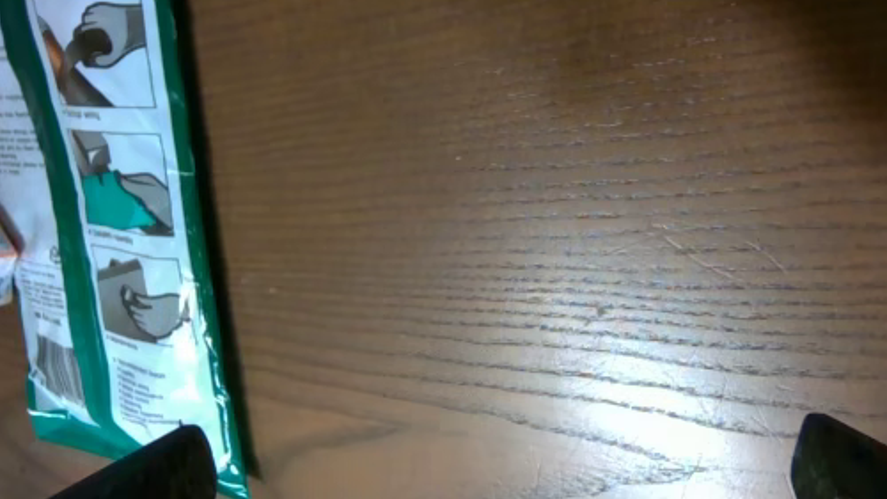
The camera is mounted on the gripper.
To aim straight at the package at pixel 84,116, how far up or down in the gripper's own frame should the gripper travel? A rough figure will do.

Jog 3 centimetres up.

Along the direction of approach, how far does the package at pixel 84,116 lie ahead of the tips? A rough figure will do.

Still 15 centimetres.

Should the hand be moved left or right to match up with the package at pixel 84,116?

Hmm, left.

